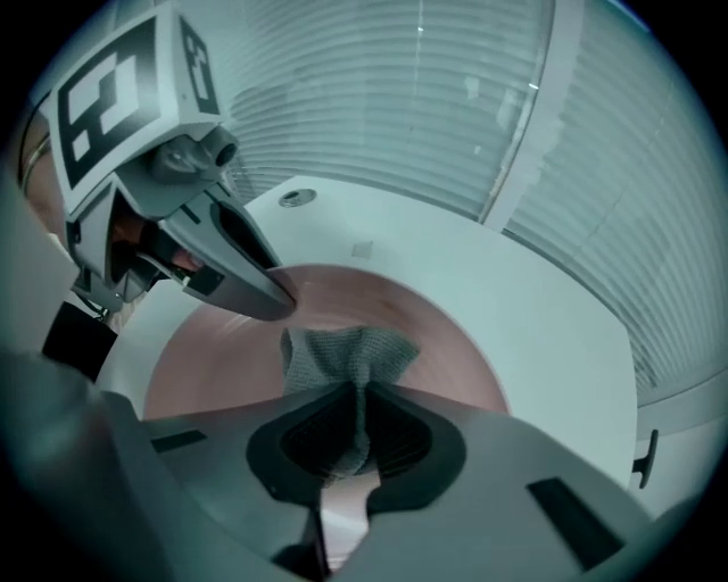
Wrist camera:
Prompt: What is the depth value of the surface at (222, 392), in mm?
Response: 102

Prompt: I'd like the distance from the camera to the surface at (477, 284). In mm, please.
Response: 162

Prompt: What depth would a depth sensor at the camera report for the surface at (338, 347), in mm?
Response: 117

